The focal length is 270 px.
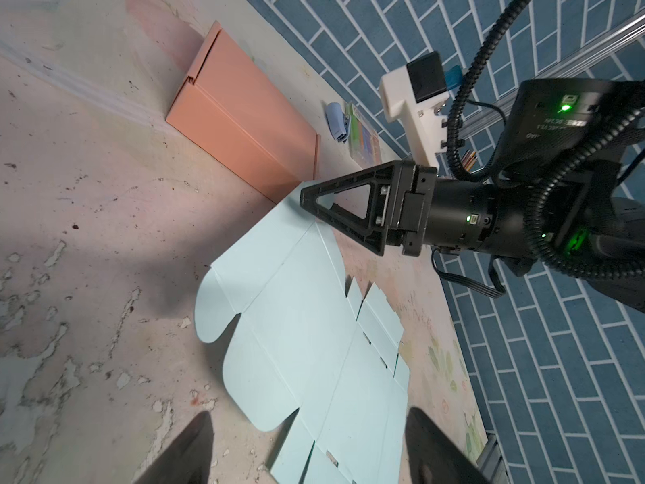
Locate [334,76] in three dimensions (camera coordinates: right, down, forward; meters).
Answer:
(0.023, -0.330, 0.615)

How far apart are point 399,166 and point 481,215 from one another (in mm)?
77

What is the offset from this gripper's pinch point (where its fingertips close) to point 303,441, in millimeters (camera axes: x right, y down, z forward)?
(-11, 106, 137)

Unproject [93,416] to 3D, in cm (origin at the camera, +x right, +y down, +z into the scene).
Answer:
(-12.4, 8.8, 13.3)

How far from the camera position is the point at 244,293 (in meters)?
0.20

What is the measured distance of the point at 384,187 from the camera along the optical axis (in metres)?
0.20

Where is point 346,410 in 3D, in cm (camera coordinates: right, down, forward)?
(2.5, 17.0, 28.0)

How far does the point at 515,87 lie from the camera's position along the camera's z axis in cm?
75.4

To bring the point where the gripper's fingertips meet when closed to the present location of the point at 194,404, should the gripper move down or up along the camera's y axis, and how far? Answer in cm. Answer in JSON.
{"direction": "down", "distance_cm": 4.5}

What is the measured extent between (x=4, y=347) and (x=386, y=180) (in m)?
0.23

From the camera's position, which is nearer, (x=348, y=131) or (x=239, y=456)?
(x=239, y=456)

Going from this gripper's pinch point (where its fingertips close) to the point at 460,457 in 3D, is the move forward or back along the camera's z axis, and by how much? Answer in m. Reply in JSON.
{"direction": "back", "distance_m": 0.021}

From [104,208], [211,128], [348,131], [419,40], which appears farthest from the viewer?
[419,40]

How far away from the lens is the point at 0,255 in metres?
0.13

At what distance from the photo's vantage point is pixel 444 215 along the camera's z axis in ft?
0.72

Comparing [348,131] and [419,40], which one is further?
[419,40]

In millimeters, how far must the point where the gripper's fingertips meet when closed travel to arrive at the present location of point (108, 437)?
127

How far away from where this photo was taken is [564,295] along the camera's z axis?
634mm

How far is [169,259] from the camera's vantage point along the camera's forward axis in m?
0.20

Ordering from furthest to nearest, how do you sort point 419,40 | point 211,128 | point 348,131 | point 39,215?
point 419,40
point 348,131
point 211,128
point 39,215

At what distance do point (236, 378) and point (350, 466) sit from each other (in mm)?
162

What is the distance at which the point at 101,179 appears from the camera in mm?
181

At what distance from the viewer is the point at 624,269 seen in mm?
178

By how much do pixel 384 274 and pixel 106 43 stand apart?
1.415 ft

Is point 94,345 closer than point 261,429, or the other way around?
point 94,345

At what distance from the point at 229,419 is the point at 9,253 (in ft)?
0.53

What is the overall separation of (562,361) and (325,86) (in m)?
0.75
